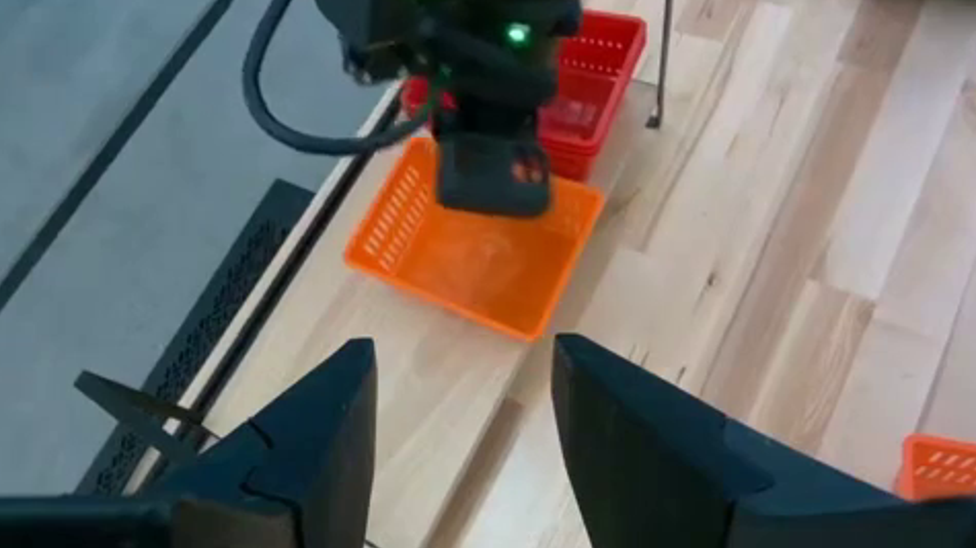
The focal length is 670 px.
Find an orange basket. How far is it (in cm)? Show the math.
Position in the image: (483, 263)
Endpoints: (381, 189), (570, 270)
Size in pixels = √((570 − 381)² + (270 − 189)²) = 206 px
True size ≈ 15.2 cm
Depth = focal length × true size ÷ size in pixels = 670 × 15.2 ÷ 206 = 49.4 cm
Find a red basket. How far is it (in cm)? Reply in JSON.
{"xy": [603, 52], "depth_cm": 50.6}
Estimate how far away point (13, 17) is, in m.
2.469
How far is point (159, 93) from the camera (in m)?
2.049
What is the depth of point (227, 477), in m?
0.062
